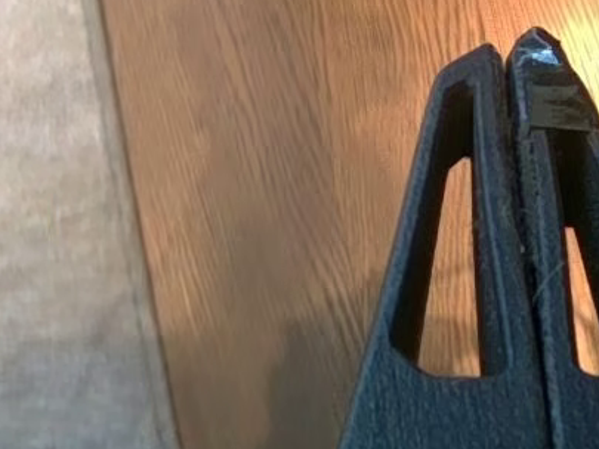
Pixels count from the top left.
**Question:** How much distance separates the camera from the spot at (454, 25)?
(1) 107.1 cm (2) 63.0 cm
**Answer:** 2

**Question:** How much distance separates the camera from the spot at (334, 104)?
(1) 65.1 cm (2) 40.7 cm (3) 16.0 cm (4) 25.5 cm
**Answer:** 1

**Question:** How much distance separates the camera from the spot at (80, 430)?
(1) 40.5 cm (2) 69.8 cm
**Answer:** 2

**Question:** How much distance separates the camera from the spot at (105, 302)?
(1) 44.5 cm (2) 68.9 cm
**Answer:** 2

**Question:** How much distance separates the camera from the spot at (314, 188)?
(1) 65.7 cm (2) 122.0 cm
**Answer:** 1

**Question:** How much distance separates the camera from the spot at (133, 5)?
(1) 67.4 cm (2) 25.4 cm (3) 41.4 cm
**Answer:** 1

